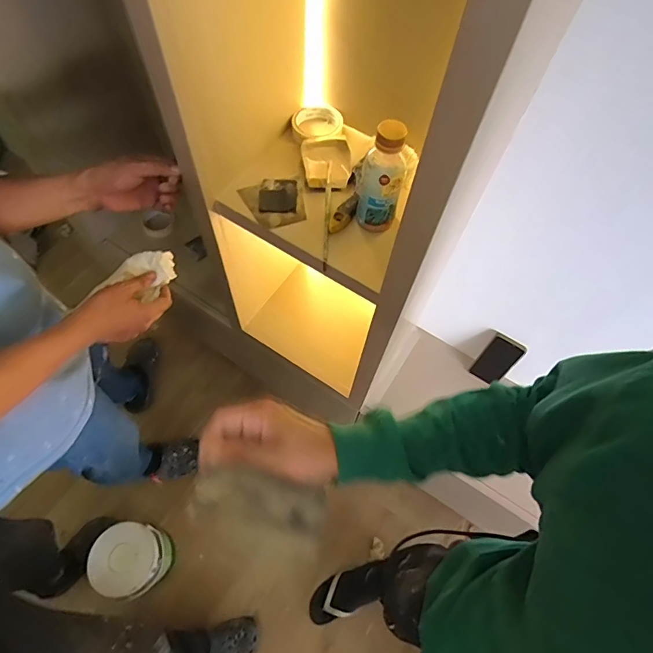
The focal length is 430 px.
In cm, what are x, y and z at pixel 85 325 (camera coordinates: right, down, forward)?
(-32.0, -0.2, 56.9)

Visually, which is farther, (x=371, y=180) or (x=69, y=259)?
(x=69, y=259)

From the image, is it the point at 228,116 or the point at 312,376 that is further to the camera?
the point at 312,376

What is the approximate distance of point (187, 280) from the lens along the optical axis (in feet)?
3.912

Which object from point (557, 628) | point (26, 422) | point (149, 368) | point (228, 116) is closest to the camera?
point (557, 628)

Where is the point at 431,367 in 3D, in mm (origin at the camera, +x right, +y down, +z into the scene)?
(287, 112, 1167)

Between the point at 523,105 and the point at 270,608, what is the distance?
1.430 meters

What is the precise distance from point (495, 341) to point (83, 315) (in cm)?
86.3

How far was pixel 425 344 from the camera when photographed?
1.168m

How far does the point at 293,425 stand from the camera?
1.354 ft

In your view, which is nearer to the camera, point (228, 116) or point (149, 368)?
point (228, 116)

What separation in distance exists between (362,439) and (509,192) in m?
0.498

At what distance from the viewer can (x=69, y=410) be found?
2.169ft

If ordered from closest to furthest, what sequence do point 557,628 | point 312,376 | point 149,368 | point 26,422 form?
point 557,628
point 26,422
point 312,376
point 149,368

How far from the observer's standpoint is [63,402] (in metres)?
0.643

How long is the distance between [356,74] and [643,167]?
428 millimetres

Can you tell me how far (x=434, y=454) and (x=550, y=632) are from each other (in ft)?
0.590

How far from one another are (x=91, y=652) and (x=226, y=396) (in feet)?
3.079

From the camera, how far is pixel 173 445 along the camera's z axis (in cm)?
139.7

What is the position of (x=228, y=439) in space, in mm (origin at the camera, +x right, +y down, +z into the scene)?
(-91, 106, 400)

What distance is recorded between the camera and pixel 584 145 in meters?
0.528

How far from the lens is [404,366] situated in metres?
1.173

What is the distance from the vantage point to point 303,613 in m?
1.304
